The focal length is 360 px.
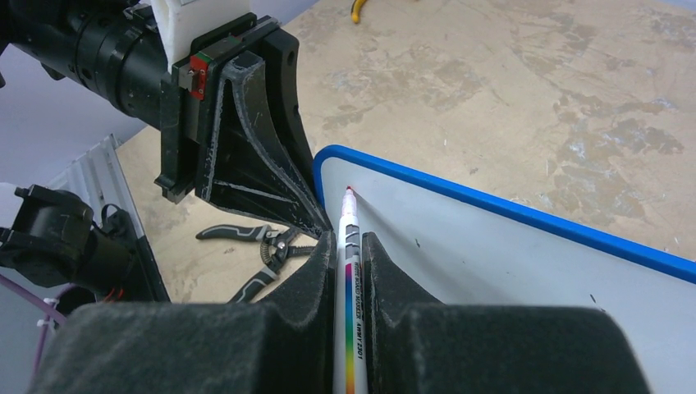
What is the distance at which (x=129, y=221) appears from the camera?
20.17 inches

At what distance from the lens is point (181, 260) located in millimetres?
456

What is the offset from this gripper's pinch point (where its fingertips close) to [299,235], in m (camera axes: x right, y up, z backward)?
(-0.063, -0.013, -0.272)

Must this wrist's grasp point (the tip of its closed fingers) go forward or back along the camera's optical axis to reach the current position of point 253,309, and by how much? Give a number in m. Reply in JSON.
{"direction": "back", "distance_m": 0.114}

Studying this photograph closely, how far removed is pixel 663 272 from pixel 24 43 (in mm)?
308

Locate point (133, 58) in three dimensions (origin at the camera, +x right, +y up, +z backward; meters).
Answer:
(-0.111, 0.072, -0.177)

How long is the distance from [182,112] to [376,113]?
1.116ft

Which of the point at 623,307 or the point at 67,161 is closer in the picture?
the point at 623,307

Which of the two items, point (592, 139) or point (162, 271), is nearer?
point (592, 139)

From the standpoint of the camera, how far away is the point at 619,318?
0.14 meters

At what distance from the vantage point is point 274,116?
0.20 metres

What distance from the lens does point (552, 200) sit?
35.4 cm

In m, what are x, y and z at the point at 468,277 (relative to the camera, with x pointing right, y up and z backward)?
(0.058, -0.038, -0.181)

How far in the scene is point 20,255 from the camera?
0.34 metres

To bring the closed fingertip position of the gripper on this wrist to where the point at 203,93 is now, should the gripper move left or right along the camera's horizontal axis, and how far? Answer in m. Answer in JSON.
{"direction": "left", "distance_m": 0.066}

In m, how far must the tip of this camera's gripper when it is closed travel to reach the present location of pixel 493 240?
0.07

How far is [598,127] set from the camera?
378 mm

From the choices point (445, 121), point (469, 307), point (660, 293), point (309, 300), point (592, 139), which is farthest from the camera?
point (445, 121)

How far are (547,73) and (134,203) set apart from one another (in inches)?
23.73

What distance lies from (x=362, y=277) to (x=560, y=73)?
1.418 feet

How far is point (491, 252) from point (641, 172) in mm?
285

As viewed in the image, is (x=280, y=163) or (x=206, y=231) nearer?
(x=280, y=163)

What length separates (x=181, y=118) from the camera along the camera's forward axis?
173mm

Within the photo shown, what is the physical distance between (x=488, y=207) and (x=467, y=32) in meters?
0.45

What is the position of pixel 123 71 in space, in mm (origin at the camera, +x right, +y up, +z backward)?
(-117, 66, -179)

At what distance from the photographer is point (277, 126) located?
0.670 feet

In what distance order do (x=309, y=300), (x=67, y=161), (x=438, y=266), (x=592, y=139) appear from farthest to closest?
(x=67, y=161), (x=592, y=139), (x=438, y=266), (x=309, y=300)
